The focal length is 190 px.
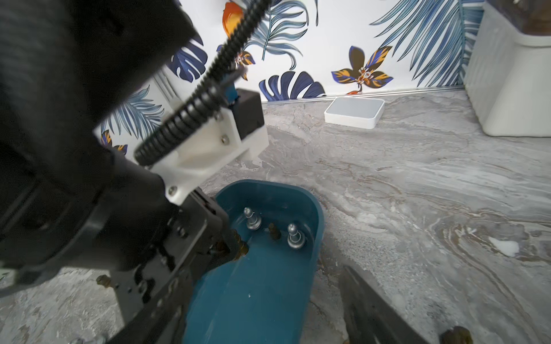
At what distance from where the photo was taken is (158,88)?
0.768 metres

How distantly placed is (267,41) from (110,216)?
1.838ft

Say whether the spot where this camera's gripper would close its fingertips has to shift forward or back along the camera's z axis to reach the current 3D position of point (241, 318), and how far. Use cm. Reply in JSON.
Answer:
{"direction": "forward", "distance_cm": 13.4}

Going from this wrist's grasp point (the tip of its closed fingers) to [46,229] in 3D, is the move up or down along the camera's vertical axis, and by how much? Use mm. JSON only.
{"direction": "up", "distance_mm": 29}

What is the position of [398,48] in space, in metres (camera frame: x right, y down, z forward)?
(0.287, -0.243, 0.419)

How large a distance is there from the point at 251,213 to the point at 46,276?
0.222 metres

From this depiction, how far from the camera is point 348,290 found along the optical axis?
85mm

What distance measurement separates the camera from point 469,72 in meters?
0.351

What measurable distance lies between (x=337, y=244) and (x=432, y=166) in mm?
189

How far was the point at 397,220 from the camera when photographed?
255mm

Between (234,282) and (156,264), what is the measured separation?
182 millimetres

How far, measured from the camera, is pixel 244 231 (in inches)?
12.17

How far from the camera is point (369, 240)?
249 millimetres

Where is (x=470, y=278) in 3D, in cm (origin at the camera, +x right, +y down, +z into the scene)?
(20.8, 10.5, 19.6)

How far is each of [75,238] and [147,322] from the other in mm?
46

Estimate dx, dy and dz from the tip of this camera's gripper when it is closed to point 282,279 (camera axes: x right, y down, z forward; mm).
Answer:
(19, 81, 150)

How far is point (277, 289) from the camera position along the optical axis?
0.785ft

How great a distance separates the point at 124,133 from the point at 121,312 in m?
0.751

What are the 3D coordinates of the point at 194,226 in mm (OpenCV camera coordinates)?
(-40, 30, 108)

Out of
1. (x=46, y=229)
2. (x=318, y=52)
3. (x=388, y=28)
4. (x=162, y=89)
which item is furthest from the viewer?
(x=162, y=89)

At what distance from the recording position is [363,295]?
0.074 meters

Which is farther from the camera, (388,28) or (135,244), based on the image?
(388,28)

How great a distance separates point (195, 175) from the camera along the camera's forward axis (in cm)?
12.5

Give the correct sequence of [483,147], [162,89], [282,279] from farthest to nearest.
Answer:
[162,89]
[483,147]
[282,279]

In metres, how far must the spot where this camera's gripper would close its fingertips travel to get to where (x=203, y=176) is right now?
0.070

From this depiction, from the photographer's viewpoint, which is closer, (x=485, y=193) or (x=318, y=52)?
(x=485, y=193)

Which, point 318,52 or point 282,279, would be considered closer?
point 282,279
